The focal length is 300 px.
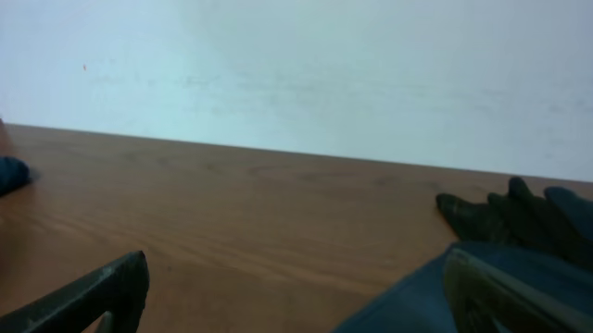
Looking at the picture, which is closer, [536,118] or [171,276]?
[171,276]

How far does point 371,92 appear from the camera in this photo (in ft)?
1.822

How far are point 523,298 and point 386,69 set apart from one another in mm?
521

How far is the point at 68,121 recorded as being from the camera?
0.791 m

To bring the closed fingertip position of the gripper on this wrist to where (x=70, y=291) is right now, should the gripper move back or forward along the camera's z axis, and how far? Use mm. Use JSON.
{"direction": "back", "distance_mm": 28}

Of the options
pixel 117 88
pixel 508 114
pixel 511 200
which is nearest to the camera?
pixel 511 200

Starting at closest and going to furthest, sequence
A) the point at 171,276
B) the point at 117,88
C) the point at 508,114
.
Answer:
1. the point at 171,276
2. the point at 508,114
3. the point at 117,88

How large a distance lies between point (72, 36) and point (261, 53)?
0.456 m

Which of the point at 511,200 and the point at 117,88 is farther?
the point at 117,88

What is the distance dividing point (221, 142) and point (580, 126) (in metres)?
0.669

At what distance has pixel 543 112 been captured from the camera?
0.501m

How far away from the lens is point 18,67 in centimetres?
75.7

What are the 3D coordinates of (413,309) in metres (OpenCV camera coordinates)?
(0.122, 0.147, 0.303)

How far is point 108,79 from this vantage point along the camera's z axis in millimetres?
697

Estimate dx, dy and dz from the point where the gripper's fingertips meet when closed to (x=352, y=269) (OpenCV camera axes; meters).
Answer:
(0.070, 0.090, 0.263)

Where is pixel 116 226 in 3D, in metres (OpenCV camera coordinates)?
(-0.255, 0.088, 0.429)

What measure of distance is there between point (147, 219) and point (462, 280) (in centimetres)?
45.0

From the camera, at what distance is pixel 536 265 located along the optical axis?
314mm

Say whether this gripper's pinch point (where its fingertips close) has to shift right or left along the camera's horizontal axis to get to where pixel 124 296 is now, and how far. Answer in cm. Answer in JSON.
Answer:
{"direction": "left", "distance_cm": 4.7}

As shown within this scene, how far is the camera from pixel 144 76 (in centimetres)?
66.7

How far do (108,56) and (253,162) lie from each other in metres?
0.415

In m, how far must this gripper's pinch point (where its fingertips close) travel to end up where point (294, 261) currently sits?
0.287

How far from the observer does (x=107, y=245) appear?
0.394m

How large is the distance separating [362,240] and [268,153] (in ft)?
1.041

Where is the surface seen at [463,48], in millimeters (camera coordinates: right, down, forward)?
(280, -192, 491)

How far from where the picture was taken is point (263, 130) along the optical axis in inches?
25.45
